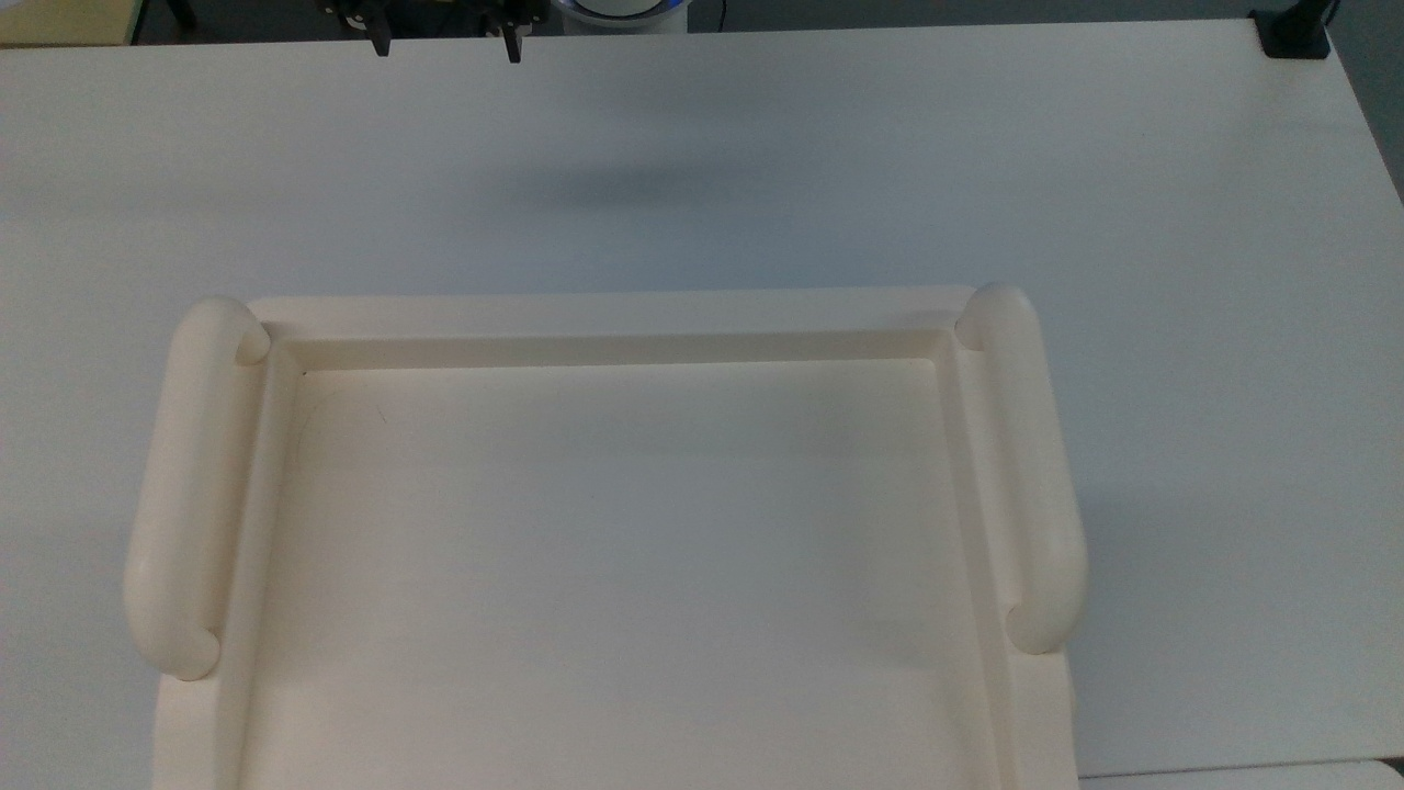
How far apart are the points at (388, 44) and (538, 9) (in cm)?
12.8
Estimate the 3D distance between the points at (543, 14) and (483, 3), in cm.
4.0
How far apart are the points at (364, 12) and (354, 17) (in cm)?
1.0
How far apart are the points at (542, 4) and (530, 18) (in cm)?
1.2
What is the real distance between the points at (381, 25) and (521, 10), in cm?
10.7
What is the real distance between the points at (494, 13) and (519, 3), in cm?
1.9
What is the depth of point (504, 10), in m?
0.647
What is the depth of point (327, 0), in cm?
64.2
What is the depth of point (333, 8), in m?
0.650
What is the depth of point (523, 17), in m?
0.658
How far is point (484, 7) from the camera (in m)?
0.636
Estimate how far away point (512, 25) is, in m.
0.658
